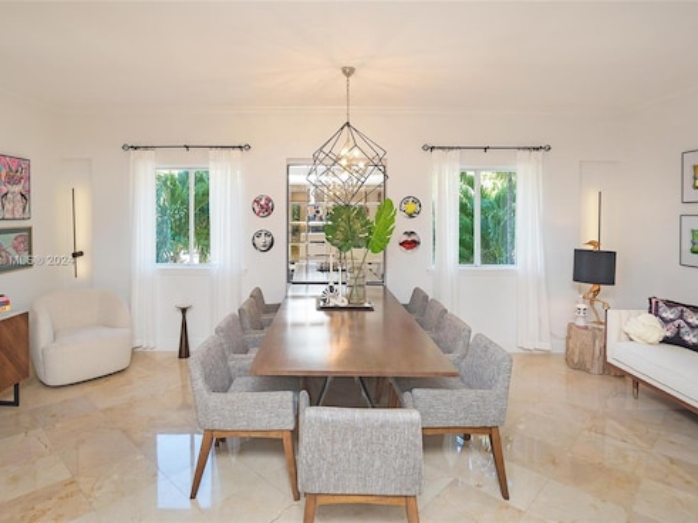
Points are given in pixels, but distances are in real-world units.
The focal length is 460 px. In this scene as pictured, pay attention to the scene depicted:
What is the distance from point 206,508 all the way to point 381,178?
3.62 metres

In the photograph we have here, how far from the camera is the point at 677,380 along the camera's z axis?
3.24 meters

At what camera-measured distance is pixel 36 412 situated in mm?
3450

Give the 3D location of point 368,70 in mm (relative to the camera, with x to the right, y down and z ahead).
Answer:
(157, -1510, 3612)

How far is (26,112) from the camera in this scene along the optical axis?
4454 millimetres

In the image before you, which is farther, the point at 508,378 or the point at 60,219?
the point at 60,219

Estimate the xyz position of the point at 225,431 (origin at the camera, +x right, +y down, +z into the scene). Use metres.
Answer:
(-0.64, 0.87, 2.35)

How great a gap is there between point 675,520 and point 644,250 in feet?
10.5

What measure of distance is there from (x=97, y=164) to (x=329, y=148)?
2536mm

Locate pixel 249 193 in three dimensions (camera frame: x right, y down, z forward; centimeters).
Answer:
(-110, -74, 503)

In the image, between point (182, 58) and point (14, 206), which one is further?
point (14, 206)

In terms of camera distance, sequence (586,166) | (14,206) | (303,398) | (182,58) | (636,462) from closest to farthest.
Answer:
(303,398)
(636,462)
(182,58)
(14,206)
(586,166)

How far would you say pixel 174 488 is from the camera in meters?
2.49

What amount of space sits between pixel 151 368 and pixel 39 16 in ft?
10.1

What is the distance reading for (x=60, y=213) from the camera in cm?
494

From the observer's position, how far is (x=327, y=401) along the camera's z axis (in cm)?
356

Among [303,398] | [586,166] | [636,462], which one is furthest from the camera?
[586,166]

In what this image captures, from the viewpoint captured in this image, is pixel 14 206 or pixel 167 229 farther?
pixel 167 229

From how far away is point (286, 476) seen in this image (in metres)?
2.60

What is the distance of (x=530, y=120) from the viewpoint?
4998 millimetres

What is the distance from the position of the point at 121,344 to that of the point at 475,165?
406 cm

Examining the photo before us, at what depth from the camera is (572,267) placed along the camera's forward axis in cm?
516

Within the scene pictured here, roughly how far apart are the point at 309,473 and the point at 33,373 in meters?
3.61
